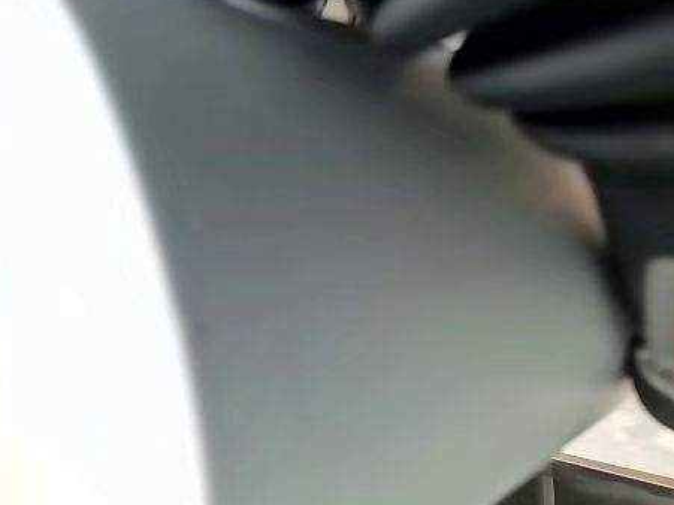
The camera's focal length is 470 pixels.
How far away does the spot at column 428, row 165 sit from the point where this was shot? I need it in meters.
0.068 m
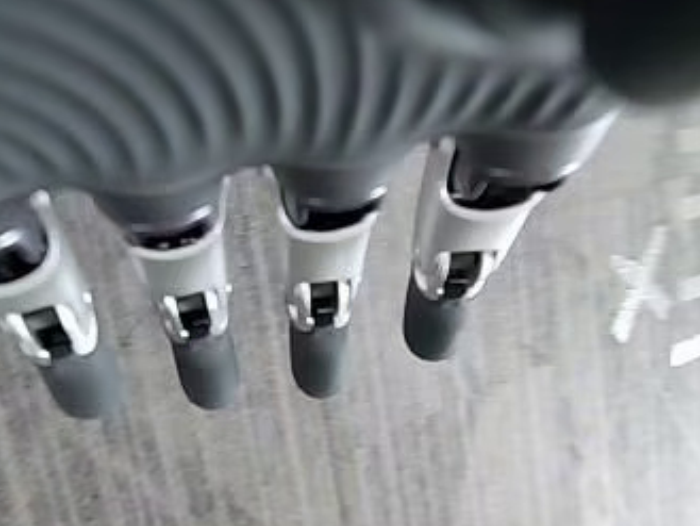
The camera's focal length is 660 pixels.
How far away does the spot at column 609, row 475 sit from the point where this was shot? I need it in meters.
1.112 m
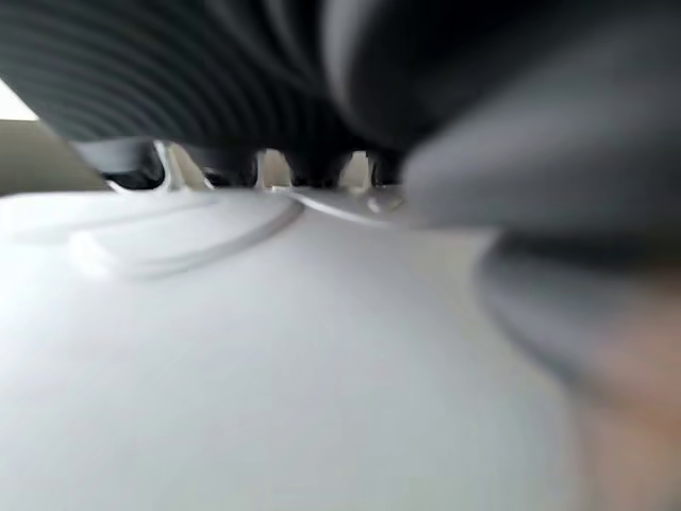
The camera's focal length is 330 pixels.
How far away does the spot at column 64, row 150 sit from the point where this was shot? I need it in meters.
0.193 m
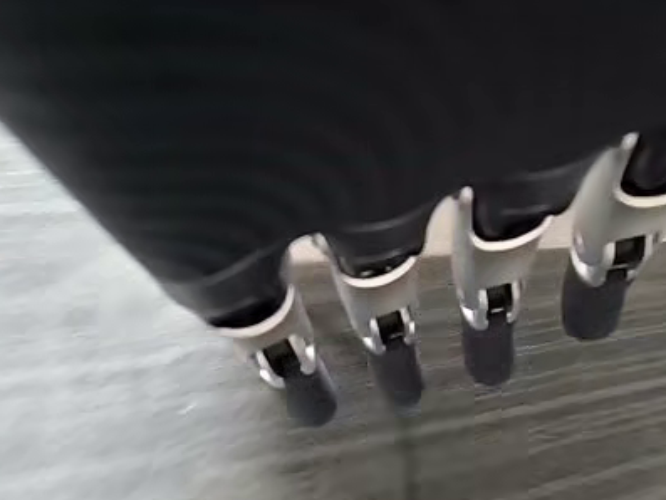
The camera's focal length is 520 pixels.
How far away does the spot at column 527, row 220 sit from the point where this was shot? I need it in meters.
0.113 m
